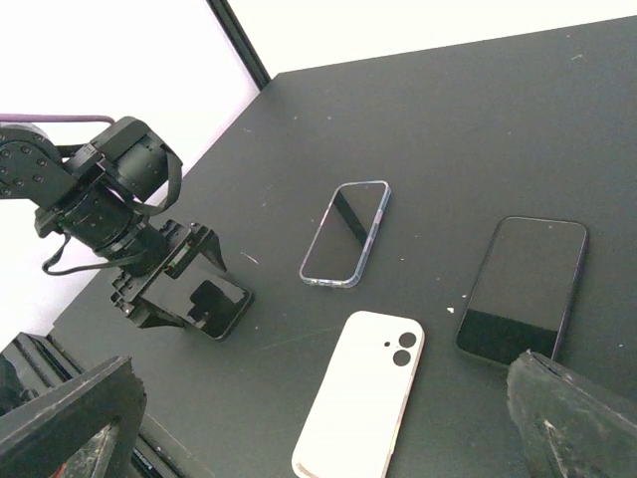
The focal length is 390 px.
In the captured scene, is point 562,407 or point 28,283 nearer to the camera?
point 562,407

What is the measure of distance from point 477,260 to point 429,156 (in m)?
0.18

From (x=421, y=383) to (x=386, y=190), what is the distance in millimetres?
234

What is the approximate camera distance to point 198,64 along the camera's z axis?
32.80 inches

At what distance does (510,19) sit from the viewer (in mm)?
585

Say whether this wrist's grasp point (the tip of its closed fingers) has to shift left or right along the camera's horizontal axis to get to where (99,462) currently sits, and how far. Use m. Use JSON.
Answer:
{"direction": "left", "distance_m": 0.047}

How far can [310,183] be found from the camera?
22.46 inches

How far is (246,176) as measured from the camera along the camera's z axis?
2.192 ft

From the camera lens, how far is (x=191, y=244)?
43.1 centimetres

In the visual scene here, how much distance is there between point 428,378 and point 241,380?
190mm

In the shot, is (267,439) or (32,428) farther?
(267,439)

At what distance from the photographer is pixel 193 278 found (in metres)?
0.54

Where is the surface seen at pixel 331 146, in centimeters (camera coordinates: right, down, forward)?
(2.7, -14.6, 60.9)

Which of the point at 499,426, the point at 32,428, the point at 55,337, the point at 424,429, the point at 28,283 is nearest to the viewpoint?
the point at 32,428

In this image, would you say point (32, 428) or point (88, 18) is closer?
point (32, 428)

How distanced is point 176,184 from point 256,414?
9.33 inches

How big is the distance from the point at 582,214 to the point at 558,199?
28 mm

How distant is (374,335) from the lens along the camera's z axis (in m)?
0.36

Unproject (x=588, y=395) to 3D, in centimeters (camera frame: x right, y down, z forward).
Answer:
(4.9, 2.8, 6.9)

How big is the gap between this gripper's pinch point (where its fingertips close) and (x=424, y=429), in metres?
0.24

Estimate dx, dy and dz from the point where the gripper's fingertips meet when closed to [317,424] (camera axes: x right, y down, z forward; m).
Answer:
(-0.001, 0.123, 0.234)

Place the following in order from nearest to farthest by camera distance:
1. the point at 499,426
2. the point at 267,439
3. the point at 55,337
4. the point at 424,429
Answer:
the point at 499,426
the point at 424,429
the point at 267,439
the point at 55,337

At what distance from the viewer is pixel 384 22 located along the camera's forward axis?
694 millimetres

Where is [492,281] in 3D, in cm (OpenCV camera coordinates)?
(15.5, 3.6, 33.8)

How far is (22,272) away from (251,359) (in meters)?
0.50

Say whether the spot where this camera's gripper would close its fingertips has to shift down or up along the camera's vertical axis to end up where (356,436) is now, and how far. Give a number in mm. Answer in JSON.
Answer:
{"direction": "down", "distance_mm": 124}

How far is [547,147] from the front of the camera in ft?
1.37
